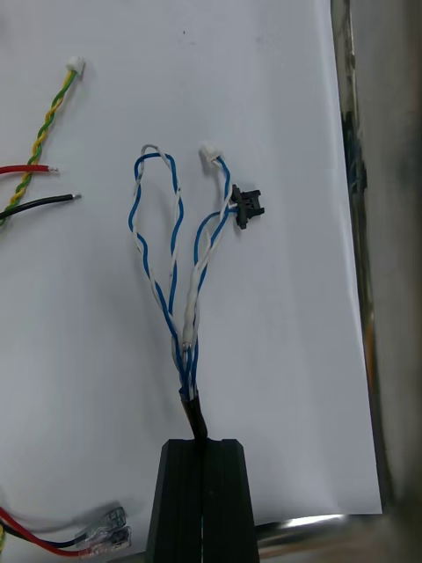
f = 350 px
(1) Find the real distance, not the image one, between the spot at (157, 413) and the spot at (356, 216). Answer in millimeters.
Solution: Roughly 109 mm.
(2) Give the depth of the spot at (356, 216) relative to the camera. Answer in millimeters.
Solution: About 128 mm.
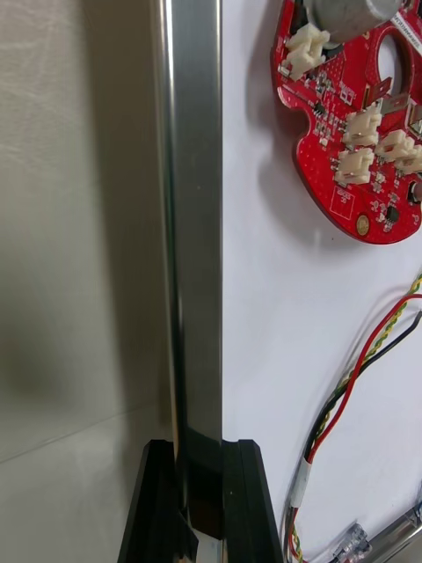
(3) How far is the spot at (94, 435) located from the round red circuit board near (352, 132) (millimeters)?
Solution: I'd say 120 mm.
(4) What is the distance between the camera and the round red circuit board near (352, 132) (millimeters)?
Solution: The camera is 108 mm from the round red circuit board near (352, 132).
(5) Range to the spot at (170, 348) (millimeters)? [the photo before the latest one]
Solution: It's roughly 136 mm from the lens.
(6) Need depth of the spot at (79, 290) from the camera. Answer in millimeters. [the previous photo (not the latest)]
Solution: It's about 127 mm away.
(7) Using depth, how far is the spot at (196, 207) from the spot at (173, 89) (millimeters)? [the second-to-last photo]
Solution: I'd say 39 mm.
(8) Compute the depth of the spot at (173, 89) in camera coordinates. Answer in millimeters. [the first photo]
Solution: The camera is 113 mm from the spot at (173, 89).
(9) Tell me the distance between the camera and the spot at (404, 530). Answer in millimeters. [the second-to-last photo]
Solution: Approximately 149 mm.
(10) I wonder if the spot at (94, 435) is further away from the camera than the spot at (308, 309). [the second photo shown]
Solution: nope
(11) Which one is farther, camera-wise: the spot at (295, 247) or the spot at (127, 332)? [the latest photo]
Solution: Farther: the spot at (295, 247)
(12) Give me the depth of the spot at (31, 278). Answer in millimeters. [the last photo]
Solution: Looks like 80 mm.
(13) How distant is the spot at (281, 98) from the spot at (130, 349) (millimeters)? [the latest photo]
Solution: Approximately 81 mm.
